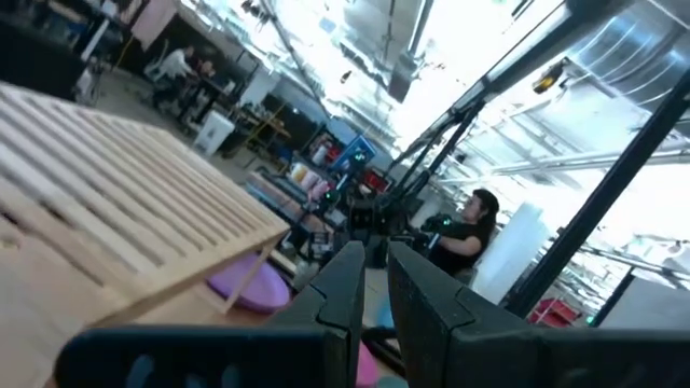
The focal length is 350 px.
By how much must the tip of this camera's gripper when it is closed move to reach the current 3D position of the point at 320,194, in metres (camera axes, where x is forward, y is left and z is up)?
(2.127, 0.180, 0.035)

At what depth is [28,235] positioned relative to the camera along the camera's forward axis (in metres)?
0.17

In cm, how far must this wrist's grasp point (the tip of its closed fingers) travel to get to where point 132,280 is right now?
15.6

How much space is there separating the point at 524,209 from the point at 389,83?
2.39m

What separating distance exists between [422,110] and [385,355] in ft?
14.91

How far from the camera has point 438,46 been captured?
3.68 metres

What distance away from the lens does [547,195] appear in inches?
167.61

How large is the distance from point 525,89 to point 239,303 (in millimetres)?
3524

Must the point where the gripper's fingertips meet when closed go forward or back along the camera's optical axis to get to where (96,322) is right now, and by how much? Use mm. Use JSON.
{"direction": "forward", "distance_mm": 46}

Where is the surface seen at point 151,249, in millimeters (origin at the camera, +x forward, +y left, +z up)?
(231, 130, -35)

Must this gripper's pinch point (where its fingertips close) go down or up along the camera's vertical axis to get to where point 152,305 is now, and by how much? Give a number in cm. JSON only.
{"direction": "down", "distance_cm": 4.6}

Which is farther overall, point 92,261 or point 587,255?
point 587,255

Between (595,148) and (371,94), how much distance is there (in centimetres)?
282.9

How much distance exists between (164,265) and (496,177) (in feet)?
16.45

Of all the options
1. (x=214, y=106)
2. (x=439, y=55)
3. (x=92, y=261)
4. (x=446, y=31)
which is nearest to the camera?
(x=92, y=261)

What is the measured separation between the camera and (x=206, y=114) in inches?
193.70

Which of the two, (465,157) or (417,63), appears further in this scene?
(465,157)

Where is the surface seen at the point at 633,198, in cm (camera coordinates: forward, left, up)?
(344.5, -285.5, -1.8)

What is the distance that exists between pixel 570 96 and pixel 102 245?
149.24 inches

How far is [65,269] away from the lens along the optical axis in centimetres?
16.8

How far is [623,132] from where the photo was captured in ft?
10.06

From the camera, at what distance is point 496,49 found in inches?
122.04

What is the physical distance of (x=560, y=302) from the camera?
162.45 inches

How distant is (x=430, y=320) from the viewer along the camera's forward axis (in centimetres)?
7.1

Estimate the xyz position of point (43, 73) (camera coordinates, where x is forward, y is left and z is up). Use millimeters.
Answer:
(2230, 1960, 796)

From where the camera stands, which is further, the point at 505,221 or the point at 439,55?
the point at 505,221

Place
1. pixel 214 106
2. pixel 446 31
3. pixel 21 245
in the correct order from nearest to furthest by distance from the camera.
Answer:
pixel 21 245
pixel 446 31
pixel 214 106
